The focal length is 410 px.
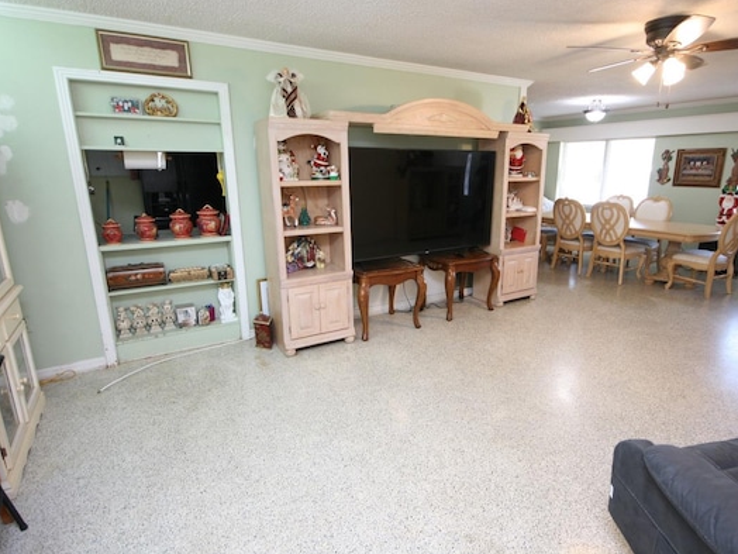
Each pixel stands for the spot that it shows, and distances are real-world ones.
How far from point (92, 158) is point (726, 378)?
4.58 metres

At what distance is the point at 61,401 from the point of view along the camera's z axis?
269 cm

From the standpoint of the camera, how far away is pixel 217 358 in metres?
3.19

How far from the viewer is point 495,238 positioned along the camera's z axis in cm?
400

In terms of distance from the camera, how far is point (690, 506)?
1130 millimetres

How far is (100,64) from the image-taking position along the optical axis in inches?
107

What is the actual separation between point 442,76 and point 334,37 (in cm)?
130

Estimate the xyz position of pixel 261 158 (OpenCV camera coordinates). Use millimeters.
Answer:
(-791, -885, 3084)

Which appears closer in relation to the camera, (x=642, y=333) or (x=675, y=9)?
(x=675, y=9)

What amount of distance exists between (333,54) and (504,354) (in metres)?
2.75

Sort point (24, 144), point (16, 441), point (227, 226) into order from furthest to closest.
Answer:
point (227, 226) → point (24, 144) → point (16, 441)

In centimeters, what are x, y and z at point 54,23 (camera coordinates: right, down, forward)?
(-188, -153, 257)

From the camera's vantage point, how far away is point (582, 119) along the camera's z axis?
695cm

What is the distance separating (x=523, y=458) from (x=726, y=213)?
5.49 meters

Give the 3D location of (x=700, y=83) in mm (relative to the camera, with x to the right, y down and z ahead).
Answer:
(3628, -2108, 4117)

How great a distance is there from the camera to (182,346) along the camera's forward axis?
10.9 ft

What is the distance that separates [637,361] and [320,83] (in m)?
3.29

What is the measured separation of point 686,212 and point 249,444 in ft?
22.1

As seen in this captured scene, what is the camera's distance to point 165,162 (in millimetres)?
3028

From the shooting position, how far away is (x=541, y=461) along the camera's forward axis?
1971mm

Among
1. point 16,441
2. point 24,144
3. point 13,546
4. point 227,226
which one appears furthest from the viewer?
point 227,226

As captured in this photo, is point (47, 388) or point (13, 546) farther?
point (47, 388)

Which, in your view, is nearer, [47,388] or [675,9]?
[675,9]
